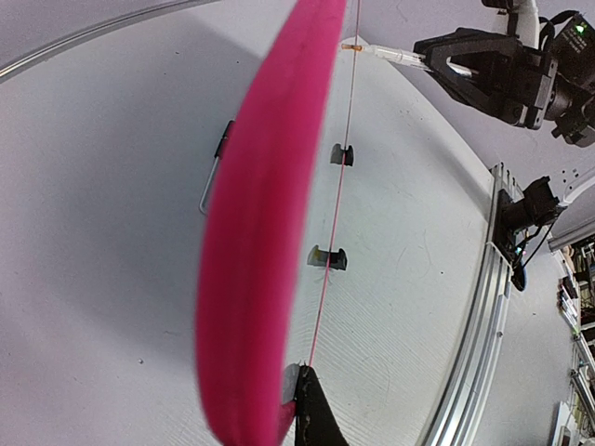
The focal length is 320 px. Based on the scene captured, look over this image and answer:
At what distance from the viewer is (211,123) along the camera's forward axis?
0.37 m

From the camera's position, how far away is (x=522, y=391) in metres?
0.43

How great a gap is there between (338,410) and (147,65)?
48.8 centimetres

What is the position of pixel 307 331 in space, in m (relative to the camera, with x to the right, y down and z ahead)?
(0.018, 0.119, 0.315)

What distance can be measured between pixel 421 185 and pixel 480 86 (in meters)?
0.33

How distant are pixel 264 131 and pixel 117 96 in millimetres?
367

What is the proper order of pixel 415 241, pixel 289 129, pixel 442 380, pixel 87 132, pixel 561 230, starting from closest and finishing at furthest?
pixel 289 129 < pixel 87 132 < pixel 442 380 < pixel 415 241 < pixel 561 230

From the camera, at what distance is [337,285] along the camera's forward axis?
355mm

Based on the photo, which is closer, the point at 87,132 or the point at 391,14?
the point at 87,132

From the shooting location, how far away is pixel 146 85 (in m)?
0.36

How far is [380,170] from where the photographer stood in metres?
0.48

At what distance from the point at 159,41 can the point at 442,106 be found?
2.155 feet

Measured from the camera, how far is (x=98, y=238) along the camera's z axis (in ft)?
0.85

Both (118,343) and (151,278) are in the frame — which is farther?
(151,278)

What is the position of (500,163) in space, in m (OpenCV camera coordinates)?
(0.565, -0.146, 0.708)

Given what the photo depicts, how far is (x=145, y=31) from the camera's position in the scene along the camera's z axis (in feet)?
1.31

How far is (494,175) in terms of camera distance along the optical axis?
0.70m

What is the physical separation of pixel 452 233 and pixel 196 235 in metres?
0.42

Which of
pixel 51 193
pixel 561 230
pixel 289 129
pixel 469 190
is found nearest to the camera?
pixel 289 129

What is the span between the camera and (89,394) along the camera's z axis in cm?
20.0

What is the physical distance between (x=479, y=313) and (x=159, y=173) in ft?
1.68

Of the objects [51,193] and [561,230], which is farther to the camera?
[561,230]

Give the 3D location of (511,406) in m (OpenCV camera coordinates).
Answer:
(0.400, 0.340, 0.398)
